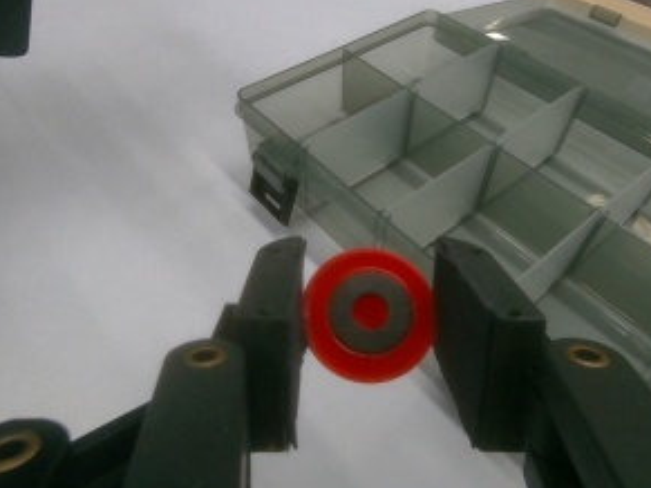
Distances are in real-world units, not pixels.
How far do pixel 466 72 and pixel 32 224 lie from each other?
22.2 cm

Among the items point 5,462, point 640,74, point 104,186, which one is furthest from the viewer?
point 640,74

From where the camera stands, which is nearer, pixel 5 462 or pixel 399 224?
pixel 5 462

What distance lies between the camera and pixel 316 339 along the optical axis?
8.9cm

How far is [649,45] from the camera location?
1.036ft

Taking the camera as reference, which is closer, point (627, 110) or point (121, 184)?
point (627, 110)

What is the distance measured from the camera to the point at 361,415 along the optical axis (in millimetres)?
171

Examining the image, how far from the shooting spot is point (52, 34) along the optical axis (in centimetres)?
33.2

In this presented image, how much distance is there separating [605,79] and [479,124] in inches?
3.83

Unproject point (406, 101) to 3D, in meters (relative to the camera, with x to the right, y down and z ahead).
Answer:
(0.037, -0.065, 0.222)

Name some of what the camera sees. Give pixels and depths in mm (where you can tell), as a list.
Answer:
- small red wheel (370, 314): 90 mm
- smoky transparent organizer box (522, 186)

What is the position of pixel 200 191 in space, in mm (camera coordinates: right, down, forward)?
(-62, -26, 240)

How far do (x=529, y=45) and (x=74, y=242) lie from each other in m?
0.295

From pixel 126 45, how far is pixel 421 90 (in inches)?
8.29

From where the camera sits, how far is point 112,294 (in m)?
0.202

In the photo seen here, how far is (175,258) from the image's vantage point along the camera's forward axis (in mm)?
214

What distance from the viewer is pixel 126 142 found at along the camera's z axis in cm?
26.3

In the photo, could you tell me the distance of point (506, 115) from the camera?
0.872 ft
